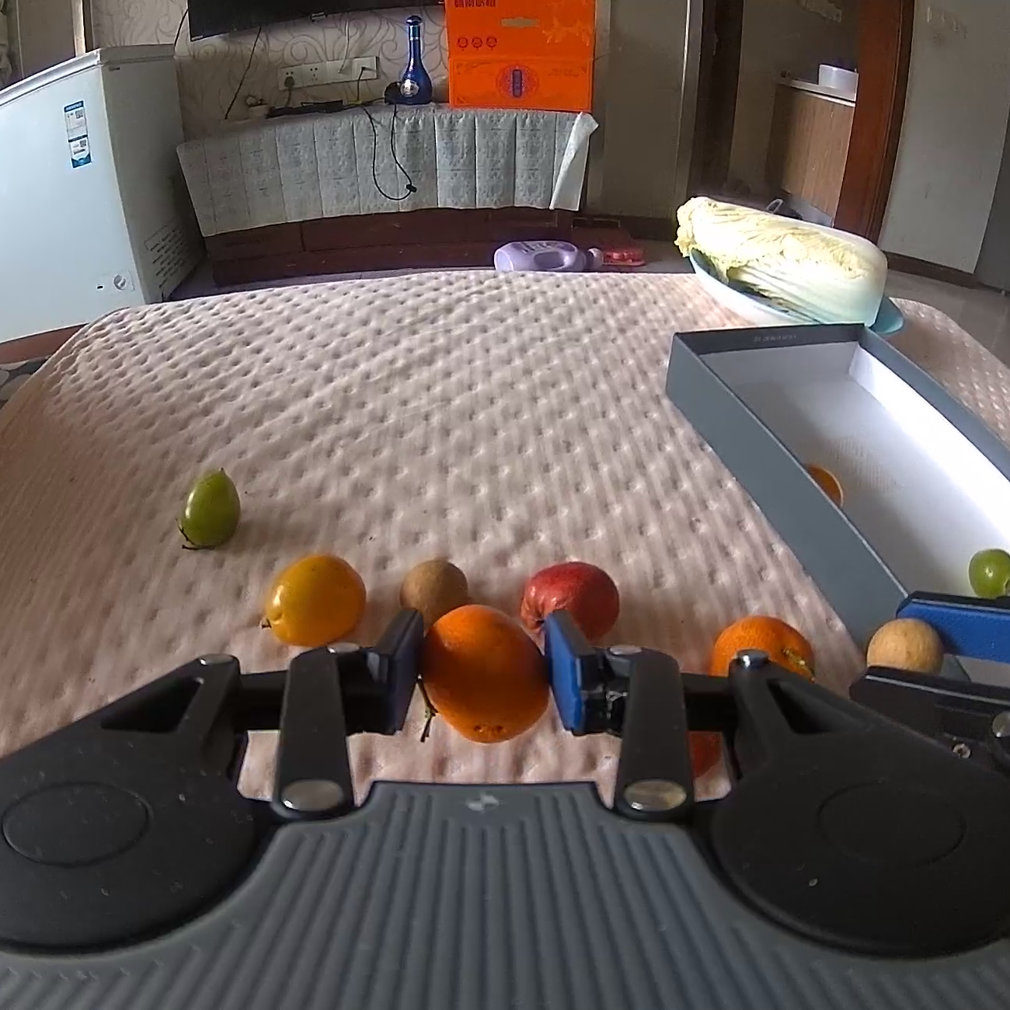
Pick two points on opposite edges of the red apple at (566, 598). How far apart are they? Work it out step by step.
Physical size ≈ 3.5 cm
Edges: (522, 593), (619, 606)
Size in the image = sqrt((619 - 522)^2 + (606 - 593)^2) = 98 px
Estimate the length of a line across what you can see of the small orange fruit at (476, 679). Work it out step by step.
Physical size ≈ 3.0 cm
Edges: (436, 709), (530, 639)
Size in the image = sqrt((530 - 436)^2 + (709 - 639)^2) = 117 px
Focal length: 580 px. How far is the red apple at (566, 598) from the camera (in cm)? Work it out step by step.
Distance = focal length * physical size / size in the image = 580 * 3.5 / 98 = 20.7 cm
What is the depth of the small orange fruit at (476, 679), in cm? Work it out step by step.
Distance = focal length * physical size / size in the image = 580 * 3.0 / 117 = 14.9 cm
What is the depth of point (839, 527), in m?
0.207
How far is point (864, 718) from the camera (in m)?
0.068
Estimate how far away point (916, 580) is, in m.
0.224
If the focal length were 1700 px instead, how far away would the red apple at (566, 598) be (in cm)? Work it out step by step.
Distance = focal length * physical size / size in the image = 1700 * 3.5 / 98 = 60.7 cm
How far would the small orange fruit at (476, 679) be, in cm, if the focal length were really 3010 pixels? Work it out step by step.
Distance = focal length * physical size / size in the image = 3010 * 3.0 / 117 = 77.2 cm
